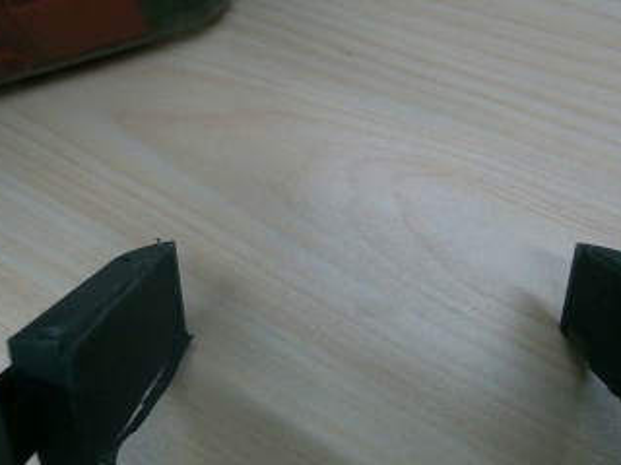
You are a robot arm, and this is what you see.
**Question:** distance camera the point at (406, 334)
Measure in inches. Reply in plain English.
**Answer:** Around 3.8 inches.

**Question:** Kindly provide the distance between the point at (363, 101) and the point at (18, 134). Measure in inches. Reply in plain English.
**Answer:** My estimate is 4.2 inches.

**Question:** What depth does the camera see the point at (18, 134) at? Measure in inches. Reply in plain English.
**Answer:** 5.2 inches from the camera.

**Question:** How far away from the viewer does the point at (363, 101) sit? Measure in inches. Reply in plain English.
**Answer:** Somewhere near 5.2 inches.

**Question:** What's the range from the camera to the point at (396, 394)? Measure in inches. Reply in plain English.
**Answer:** The point at (396, 394) sits about 3.6 inches away.

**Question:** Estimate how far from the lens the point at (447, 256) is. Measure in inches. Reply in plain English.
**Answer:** Estimated at 4.2 inches.

